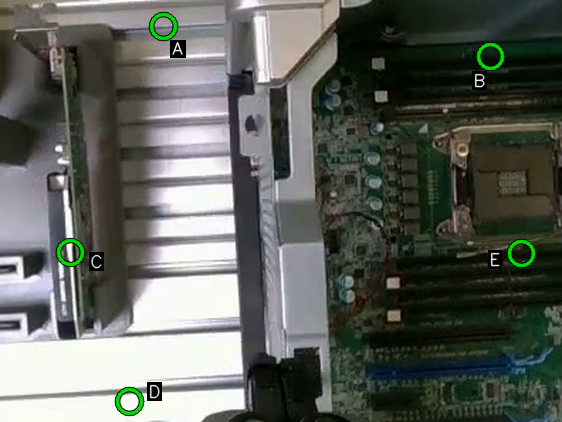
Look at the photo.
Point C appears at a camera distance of 289 mm.
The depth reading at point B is 369 mm.
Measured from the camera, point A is 371 mm away.
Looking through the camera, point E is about 374 mm away.
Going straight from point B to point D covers 330 mm.
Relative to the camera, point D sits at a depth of 373 mm.
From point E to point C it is 280 mm.
